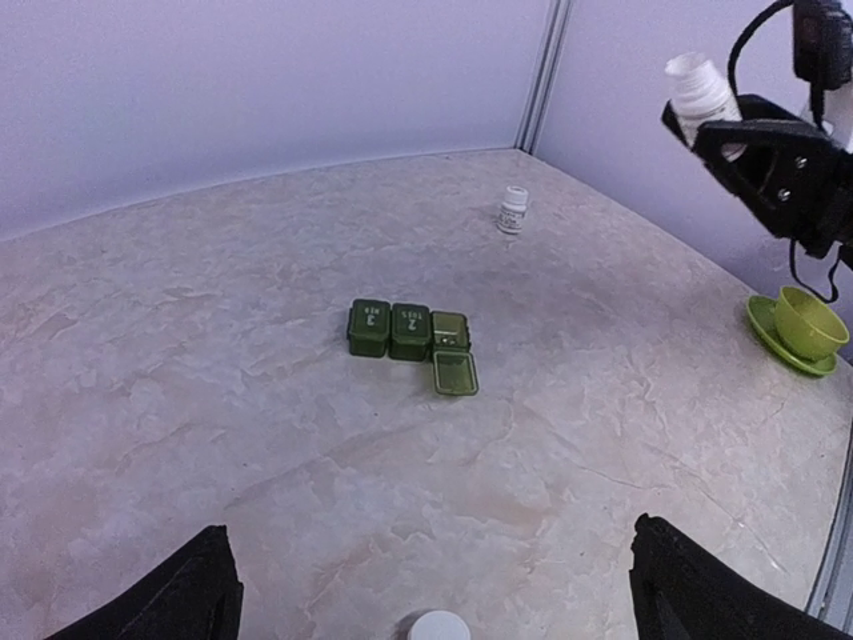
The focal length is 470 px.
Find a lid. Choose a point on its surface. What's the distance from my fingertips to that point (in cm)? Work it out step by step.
Where the fingertips would meet: at (433, 553), depth ≈ 9.4 cm
Lid: at (455, 370), depth ≈ 32.1 cm
Forward = object depth - fingertip depth = 32.1 - 9.4 = 22.7 cm
Right of the fingertips ≈ 1.7 cm
Down from the fingertips ≈ -1.7 cm
Total distance = sqrt(forward^2 + right^2 + down^2) = sqrt(22.7^2 + 1.7^2 + (-1.7)^2) = 22.8 cm
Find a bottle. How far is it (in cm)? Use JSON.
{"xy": [703, 99], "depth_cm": 18.7}
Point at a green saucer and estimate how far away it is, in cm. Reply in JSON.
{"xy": [760, 307], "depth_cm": 50.4}
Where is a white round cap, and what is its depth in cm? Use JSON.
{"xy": [433, 623], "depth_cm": 19.2}
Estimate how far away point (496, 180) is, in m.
0.684
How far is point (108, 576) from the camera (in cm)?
17.7
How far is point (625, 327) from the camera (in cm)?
43.3
